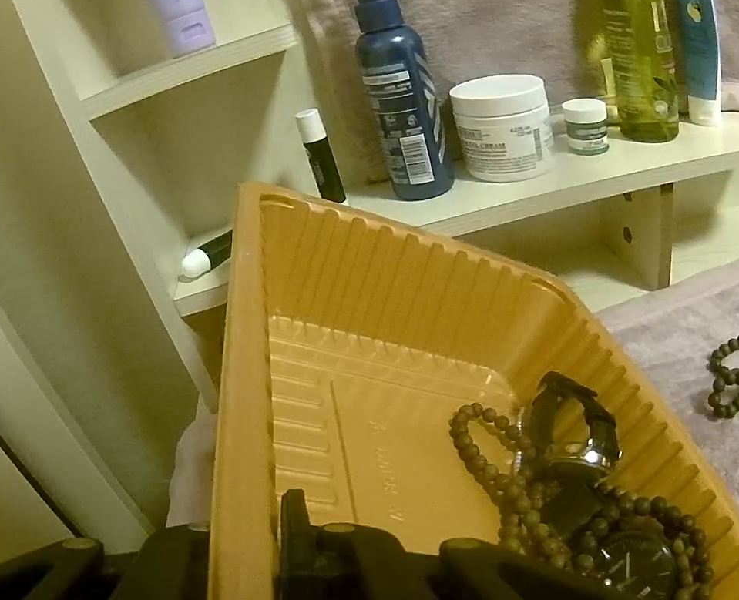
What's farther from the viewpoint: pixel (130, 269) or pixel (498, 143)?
pixel (130, 269)

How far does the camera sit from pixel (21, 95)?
33.1 centimeters

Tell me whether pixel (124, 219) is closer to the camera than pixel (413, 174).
yes

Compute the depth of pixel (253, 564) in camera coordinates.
9.6 centimeters

